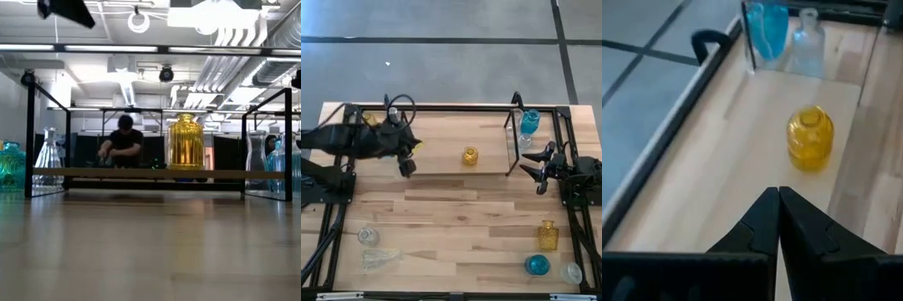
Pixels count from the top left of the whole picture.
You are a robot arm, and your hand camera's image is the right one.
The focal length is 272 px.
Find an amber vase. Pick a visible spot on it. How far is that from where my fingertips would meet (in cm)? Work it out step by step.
Where the fingertips would meet: pixel (781, 200), depth ~ 11.0 cm
Amber vase: pixel (810, 138), depth ~ 33.8 cm
Forward = object depth - fingertip depth = 33.8 - 11.0 = 22.8 cm
Right of the fingertips ~ 5.8 cm
Down from the fingertips ~ -3.7 cm
Distance = sqrt(forward**2 + right**2 + down**2) = sqrt(22.8**2 + 5.8**2 + (-3.7)**2) = 23.8 cm
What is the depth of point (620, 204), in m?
0.454
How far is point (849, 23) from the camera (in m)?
0.608
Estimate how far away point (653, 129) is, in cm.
169.0
